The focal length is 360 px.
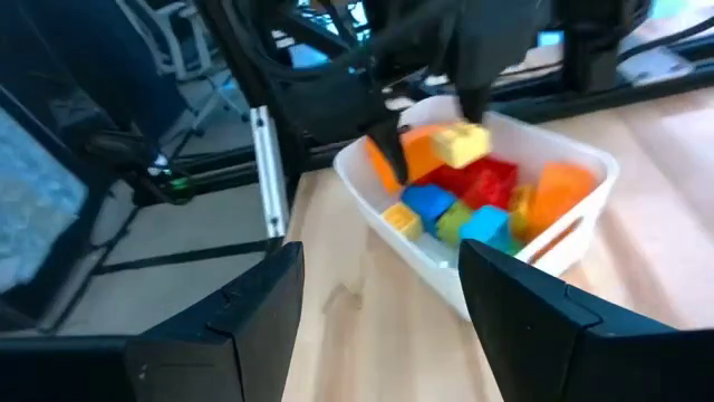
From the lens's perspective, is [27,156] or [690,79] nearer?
[690,79]

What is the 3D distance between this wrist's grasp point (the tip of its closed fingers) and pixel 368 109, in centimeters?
12.7

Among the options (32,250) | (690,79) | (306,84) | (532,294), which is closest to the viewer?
(532,294)

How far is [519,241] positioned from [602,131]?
0.637 ft

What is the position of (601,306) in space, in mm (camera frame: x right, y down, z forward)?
(46, 20, 67)

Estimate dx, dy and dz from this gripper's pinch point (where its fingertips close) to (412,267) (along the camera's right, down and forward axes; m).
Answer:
(0.041, 0.043, 0.217)

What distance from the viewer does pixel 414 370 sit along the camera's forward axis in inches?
10.39

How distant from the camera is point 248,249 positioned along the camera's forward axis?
5.493 feet

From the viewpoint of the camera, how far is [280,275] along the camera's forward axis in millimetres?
81

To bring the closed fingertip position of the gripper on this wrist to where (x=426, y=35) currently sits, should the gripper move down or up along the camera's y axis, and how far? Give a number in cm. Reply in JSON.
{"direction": "up", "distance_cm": 11.2}

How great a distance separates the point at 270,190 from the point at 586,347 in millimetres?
390

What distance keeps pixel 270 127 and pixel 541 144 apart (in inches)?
11.40

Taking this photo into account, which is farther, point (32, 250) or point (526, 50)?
point (32, 250)

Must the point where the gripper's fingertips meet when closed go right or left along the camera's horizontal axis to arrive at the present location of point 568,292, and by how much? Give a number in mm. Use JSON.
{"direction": "right", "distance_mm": 33}

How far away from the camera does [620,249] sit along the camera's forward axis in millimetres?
281

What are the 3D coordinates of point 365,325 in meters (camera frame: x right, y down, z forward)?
(0.009, 0.105, 0.302)

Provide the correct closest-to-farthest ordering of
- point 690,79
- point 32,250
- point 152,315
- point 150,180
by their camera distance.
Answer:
point 690,79, point 150,180, point 152,315, point 32,250

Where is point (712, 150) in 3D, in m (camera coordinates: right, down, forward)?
(0.317, -0.043, 0.320)

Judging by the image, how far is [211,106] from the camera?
283.7cm

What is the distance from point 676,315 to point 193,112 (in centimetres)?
316.3

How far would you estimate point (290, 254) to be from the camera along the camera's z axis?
95mm

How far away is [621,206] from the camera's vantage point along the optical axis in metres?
0.308

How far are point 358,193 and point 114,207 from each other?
8.543ft

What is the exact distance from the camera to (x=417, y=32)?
20.8 centimetres

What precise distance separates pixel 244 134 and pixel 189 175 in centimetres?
206.5

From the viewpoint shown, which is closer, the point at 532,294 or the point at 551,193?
the point at 532,294

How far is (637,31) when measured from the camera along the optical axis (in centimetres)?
44.5
